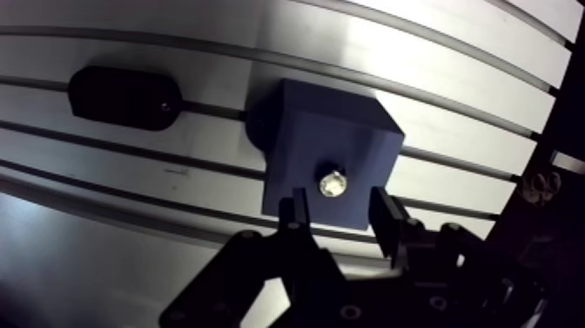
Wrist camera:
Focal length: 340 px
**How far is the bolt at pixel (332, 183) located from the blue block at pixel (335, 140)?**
I get 2.6 cm.

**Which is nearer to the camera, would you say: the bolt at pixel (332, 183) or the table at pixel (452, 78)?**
The bolt, by the look of it.

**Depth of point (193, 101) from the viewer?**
Maybe 26.3 cm.

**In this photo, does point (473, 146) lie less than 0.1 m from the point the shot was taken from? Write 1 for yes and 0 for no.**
0

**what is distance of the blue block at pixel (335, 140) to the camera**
Close to 19.2 cm.

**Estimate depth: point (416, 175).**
Close to 28.4 cm.

